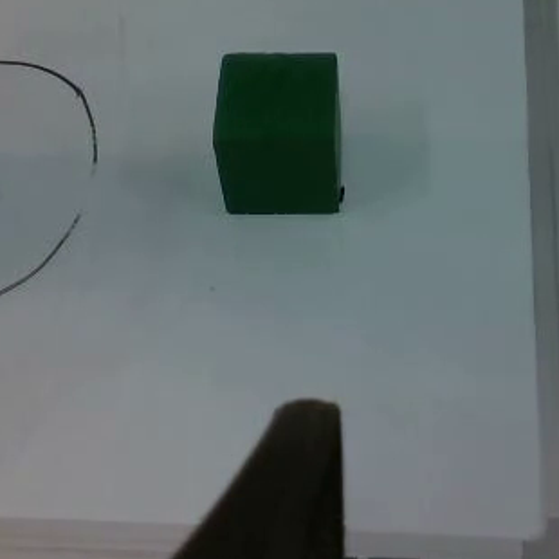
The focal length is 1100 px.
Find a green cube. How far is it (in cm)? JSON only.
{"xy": [278, 130], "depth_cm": 43.0}
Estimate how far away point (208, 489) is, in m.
0.394
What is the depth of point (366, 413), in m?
0.410
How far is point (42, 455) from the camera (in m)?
0.405
